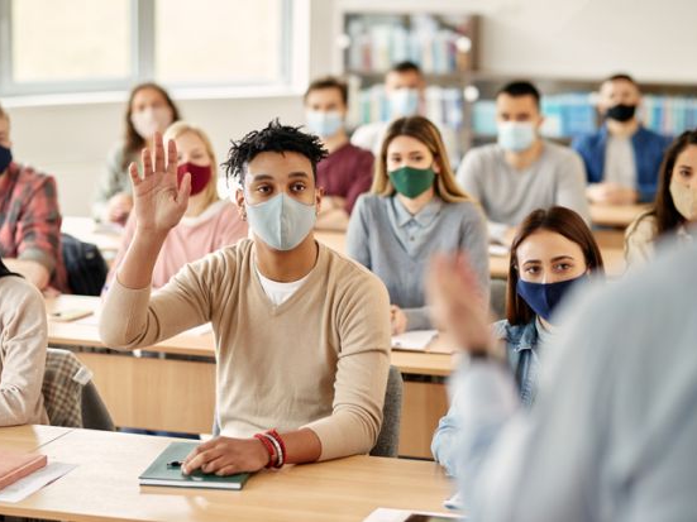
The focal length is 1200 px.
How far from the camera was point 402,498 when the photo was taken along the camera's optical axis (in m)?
2.37

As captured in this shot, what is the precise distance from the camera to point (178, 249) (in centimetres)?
434

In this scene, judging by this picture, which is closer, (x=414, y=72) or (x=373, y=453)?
(x=373, y=453)

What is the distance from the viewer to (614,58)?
8581mm

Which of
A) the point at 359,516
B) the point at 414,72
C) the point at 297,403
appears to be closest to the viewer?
the point at 359,516

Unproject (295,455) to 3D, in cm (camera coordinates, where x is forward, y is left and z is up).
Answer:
(251, 11, -41)

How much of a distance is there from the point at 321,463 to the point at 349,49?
6.73 meters

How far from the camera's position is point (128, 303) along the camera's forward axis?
2763mm

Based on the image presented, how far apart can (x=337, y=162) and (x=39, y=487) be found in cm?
393

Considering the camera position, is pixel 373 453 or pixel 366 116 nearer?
pixel 373 453

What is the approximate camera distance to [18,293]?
2.97 metres

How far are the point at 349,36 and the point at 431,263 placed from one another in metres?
7.88

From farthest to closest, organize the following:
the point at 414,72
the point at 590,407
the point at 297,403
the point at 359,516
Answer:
the point at 414,72, the point at 297,403, the point at 359,516, the point at 590,407

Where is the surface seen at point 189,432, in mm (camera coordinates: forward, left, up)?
(3785, 504, -544)

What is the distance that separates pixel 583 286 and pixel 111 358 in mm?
1658

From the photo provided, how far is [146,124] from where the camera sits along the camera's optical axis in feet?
20.6

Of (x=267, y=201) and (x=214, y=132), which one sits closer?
(x=267, y=201)

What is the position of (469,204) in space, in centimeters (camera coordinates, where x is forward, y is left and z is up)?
(430, -44, 20)

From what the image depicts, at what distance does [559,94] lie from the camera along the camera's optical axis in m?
8.72

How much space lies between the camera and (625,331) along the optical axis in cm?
102

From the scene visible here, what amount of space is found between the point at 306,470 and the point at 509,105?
12.5 feet

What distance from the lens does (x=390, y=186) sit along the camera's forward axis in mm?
4452

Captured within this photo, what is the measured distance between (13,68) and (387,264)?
396cm
